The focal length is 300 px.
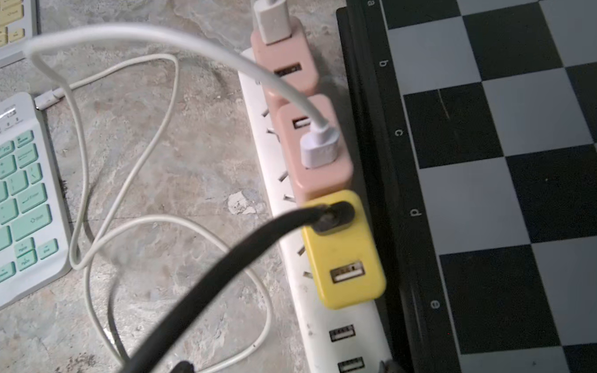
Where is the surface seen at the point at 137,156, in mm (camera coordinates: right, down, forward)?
(-118, -20, 211)

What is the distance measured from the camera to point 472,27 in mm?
176

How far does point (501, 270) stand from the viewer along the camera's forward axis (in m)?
0.137

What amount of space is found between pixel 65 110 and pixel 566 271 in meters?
0.329

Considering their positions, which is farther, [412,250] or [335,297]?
[412,250]

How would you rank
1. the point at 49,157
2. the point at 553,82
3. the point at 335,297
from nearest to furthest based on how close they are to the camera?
the point at 335,297, the point at 553,82, the point at 49,157

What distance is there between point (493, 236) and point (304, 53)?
116mm

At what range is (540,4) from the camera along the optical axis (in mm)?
177

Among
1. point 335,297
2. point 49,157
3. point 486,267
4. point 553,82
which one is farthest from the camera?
point 49,157

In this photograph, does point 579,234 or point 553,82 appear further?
point 553,82

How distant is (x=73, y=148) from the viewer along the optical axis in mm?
217

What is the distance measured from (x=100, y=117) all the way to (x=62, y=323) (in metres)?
0.140

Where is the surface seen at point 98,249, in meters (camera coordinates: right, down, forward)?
(-0.138, 0.040, 0.192)

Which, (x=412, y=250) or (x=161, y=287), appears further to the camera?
(x=161, y=287)

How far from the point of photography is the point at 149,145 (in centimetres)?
21.2

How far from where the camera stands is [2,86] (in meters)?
0.239

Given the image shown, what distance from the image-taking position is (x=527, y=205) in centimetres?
14.5

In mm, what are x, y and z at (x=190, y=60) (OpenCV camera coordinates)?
(-85, -90, 231)

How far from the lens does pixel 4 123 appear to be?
0.739ft

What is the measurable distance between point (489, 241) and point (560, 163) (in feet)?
0.164

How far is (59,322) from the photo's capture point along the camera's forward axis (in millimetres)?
181

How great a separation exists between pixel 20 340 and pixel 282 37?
0.241 m

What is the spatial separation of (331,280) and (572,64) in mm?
164
